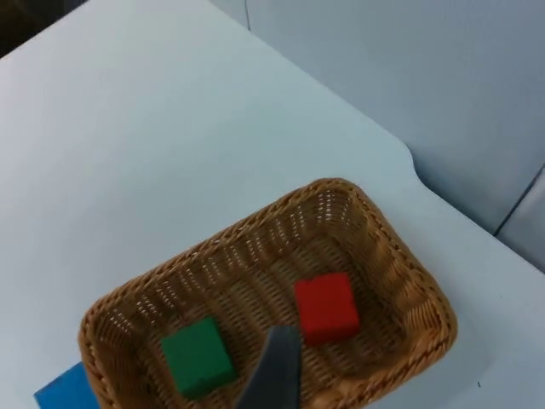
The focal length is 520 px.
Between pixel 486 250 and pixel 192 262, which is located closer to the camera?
pixel 192 262

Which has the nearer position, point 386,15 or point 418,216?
point 386,15

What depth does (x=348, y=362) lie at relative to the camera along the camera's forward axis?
479 millimetres

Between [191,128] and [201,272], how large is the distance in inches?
8.20

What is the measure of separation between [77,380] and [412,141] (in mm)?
417

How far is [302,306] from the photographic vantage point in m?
0.46

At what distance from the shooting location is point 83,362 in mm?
445

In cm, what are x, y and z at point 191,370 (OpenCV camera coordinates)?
(-6.7, 12.7, 43.7)

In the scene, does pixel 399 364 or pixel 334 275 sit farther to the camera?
pixel 334 275

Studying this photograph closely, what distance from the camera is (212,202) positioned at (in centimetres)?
57.8

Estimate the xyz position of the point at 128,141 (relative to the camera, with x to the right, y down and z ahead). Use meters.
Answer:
(-0.172, -0.094, 0.624)

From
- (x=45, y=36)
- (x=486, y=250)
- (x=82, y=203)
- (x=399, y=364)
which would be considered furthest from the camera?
(x=45, y=36)

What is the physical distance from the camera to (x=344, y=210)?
514mm

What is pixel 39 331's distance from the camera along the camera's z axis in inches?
20.80

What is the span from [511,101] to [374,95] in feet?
0.55

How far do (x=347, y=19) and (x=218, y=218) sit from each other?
0.24 meters

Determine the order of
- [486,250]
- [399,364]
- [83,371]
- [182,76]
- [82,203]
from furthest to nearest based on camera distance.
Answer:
[182,76] > [82,203] > [486,250] > [83,371] > [399,364]

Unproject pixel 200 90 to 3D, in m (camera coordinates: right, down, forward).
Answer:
(-0.089, -0.161, 0.649)

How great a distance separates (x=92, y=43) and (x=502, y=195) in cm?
54.5

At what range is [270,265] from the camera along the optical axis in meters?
0.53

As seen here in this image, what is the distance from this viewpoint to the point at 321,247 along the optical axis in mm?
532

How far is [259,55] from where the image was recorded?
0.67 meters

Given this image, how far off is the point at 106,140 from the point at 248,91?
18.2 centimetres
